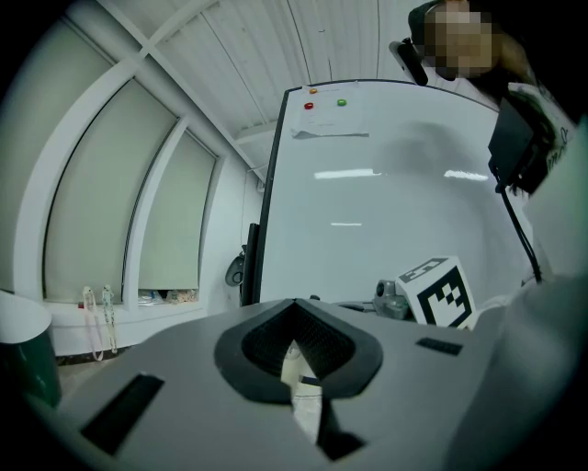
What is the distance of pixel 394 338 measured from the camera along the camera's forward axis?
0.051m

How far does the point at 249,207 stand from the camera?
95.12 inches

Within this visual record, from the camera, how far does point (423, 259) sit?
18.1 centimetres

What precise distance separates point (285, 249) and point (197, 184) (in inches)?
78.76

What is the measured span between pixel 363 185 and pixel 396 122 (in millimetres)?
205

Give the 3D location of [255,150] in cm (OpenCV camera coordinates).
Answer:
(-65.4, -142.4, 207.9)

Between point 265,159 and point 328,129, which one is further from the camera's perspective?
point 265,159

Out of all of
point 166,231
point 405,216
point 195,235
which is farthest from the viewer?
point 195,235

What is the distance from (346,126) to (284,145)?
0.161m

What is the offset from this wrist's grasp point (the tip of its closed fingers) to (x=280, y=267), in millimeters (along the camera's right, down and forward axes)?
(-35, 8, 147)

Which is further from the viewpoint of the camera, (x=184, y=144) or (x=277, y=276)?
(x=184, y=144)

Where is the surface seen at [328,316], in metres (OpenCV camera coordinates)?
(0.021, 0.050, 0.077)

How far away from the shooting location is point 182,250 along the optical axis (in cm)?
139.3

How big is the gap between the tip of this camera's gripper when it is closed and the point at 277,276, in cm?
15.3

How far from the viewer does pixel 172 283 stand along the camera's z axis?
1226mm

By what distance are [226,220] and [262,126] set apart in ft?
4.951

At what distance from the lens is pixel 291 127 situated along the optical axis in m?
0.324

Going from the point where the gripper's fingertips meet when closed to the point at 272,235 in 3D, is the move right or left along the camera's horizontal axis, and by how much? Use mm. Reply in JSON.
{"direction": "left", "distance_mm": 53}

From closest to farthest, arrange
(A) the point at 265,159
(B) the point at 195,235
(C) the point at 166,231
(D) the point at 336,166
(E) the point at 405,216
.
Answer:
(E) the point at 405,216 → (D) the point at 336,166 → (C) the point at 166,231 → (B) the point at 195,235 → (A) the point at 265,159

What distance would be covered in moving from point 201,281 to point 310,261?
184.5 cm

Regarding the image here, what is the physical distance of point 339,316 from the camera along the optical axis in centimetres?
7.6

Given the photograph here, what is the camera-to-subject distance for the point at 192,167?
151.2cm

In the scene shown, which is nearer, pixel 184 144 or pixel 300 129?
pixel 300 129

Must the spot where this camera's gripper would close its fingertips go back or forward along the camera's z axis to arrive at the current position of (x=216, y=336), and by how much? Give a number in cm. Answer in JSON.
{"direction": "back", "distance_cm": 5.6}

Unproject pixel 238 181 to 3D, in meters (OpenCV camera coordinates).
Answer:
(-0.950, -0.899, 2.161)

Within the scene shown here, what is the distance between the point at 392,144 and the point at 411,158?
49 millimetres

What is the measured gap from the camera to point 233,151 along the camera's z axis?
6.640 feet
